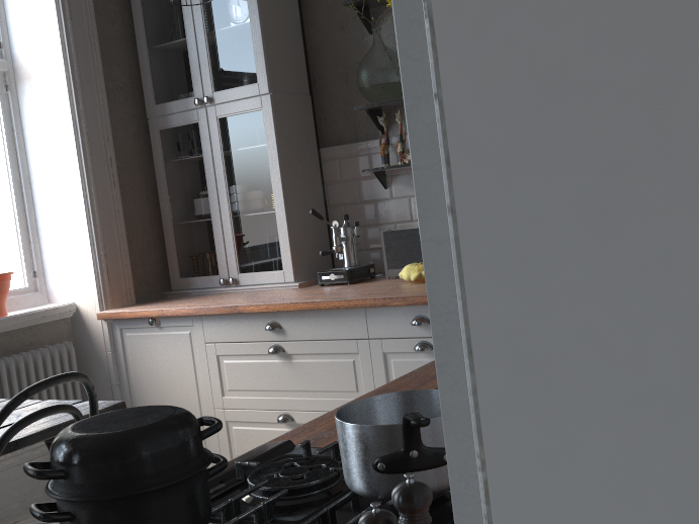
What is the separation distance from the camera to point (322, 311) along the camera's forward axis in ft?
12.0

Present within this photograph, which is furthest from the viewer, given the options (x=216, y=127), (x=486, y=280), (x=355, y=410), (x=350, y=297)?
(x=216, y=127)

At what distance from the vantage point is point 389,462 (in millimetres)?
1065

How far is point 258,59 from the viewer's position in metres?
4.23

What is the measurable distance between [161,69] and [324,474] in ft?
12.1

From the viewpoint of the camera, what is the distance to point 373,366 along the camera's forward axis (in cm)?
357

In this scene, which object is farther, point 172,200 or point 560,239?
point 172,200

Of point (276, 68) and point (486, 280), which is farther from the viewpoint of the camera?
point (276, 68)

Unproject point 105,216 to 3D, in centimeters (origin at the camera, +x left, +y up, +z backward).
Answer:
(120, 22, -442)

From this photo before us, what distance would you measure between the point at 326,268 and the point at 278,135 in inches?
28.4

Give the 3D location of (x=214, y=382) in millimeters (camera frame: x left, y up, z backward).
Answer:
(603, -542, -4036)

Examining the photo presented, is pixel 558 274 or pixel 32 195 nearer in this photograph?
pixel 558 274

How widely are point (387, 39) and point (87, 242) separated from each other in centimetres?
175

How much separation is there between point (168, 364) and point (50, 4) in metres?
1.81

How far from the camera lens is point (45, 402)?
287 centimetres

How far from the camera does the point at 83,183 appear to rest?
14.3ft

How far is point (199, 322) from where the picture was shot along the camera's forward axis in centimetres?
404

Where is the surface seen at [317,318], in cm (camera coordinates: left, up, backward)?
(13, -23, -369)

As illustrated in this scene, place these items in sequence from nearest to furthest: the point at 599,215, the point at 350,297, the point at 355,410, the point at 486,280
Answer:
1. the point at 599,215
2. the point at 486,280
3. the point at 355,410
4. the point at 350,297

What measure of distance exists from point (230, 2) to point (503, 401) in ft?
13.5

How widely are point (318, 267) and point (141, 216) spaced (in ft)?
3.22

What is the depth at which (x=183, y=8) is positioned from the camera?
14.5ft

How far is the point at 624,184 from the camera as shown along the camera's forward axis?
41 cm
